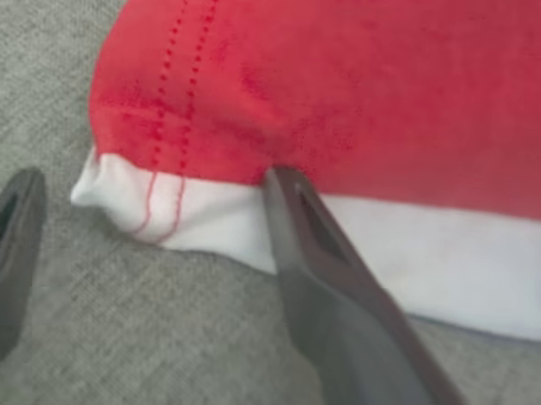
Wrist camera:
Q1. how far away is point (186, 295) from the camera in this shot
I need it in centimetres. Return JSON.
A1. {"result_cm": 10.0}

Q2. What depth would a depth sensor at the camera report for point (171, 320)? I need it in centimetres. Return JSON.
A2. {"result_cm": 9.7}

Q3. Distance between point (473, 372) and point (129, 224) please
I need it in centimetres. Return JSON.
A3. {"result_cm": 6.4}

